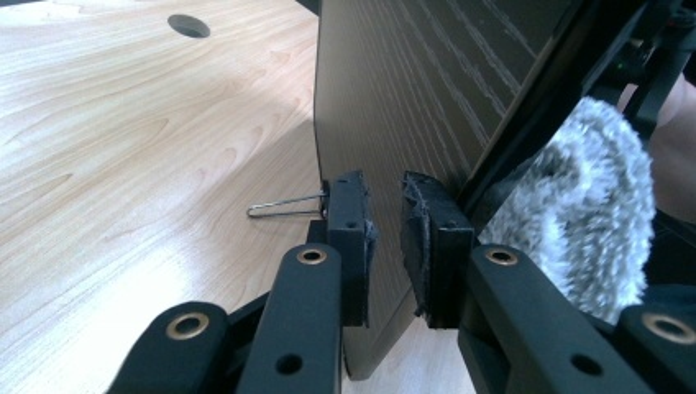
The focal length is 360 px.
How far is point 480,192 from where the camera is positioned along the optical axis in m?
0.082

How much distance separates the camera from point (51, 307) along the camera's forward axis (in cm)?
20.8

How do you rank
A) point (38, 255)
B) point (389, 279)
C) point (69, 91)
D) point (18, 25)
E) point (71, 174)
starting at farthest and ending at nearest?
point (18, 25) > point (69, 91) > point (71, 174) > point (38, 255) > point (389, 279)

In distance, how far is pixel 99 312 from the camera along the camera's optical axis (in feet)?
0.711

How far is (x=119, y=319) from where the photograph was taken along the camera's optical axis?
219 mm

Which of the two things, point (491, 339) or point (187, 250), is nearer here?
point (491, 339)

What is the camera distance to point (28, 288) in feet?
0.687

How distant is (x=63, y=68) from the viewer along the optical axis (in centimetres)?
31.8

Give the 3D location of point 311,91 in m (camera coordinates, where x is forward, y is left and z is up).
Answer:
(0.466, 0.048, 0.139)

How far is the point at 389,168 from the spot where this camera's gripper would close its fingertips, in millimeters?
53

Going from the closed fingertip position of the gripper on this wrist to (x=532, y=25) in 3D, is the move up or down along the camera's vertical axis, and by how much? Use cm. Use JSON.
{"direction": "up", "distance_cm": 3.2}

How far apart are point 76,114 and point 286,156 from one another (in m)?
0.182

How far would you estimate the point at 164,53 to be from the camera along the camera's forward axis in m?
0.390

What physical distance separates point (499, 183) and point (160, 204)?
269 mm

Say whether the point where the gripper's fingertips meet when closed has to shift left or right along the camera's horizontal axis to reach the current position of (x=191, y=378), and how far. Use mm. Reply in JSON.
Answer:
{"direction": "left", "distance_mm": 31}

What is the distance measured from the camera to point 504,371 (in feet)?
0.207

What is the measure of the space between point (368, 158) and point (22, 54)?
0.331 metres

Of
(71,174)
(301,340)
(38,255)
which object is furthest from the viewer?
(71,174)

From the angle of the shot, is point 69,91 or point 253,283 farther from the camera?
point 69,91

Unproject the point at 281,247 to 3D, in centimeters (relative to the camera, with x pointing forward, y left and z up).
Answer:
(30.3, 5.7, -4.2)

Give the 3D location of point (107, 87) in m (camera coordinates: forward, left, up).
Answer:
(0.326, 0.222, 0.101)

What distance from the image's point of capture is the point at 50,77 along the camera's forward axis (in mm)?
306

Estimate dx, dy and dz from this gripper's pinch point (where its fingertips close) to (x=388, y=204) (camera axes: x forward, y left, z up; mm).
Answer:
(53, -9, -1)

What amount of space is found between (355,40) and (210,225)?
17.9 centimetres

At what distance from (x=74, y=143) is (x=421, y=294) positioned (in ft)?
1.019

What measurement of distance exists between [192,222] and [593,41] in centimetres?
27.8
